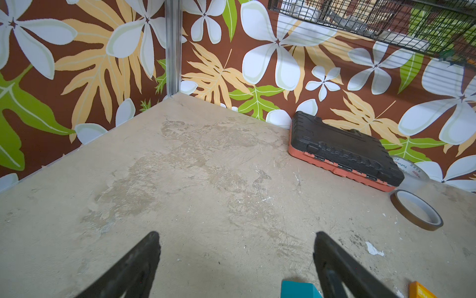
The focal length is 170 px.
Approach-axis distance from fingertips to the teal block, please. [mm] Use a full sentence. The axial distance from the jaws to the teal block is 48 mm.
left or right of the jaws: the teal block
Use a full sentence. With the gripper as reference, the teal block sits to the right.
